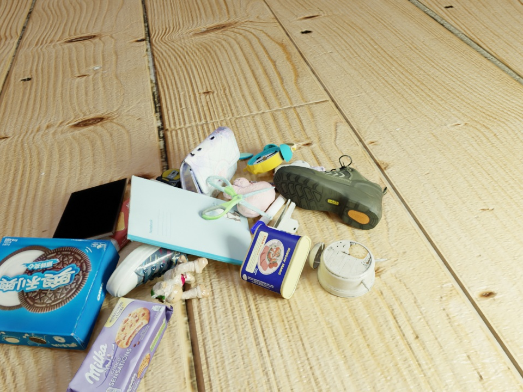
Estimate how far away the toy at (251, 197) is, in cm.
107.4
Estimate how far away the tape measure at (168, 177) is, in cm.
116.3
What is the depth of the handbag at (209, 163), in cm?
111.0
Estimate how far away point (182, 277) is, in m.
0.850
